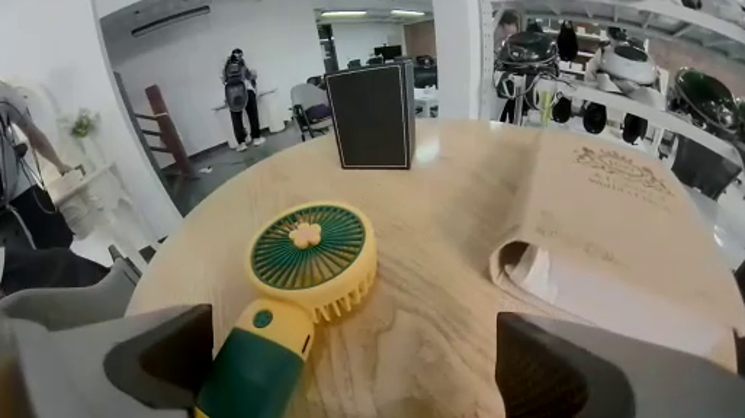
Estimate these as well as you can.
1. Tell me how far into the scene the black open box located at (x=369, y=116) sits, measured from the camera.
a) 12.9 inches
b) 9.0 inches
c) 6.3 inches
b) 9.0 inches
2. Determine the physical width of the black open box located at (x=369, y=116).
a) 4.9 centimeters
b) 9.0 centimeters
b) 9.0 centimeters
